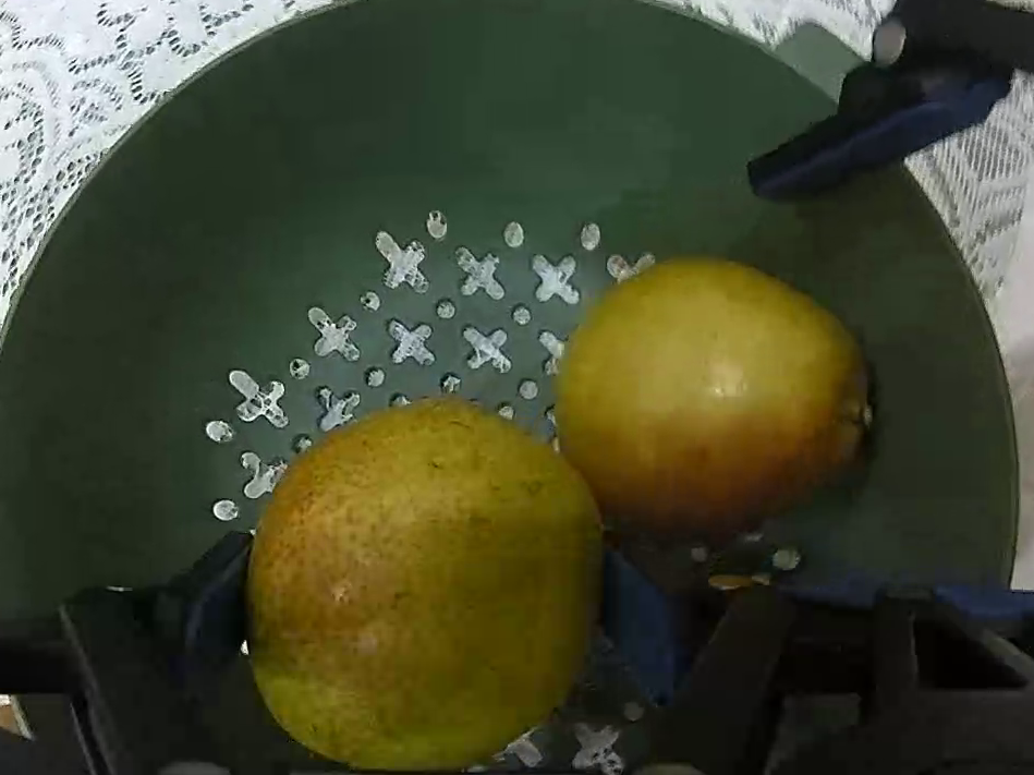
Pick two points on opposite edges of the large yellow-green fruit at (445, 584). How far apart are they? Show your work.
True size ≈ 5.9 cm
Opposite edges: (247, 584), (597, 584)
Apparent size = 597 − 247 = 350 px
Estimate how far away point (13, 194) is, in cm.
25.2
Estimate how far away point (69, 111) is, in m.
0.258
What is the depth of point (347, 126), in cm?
18.1
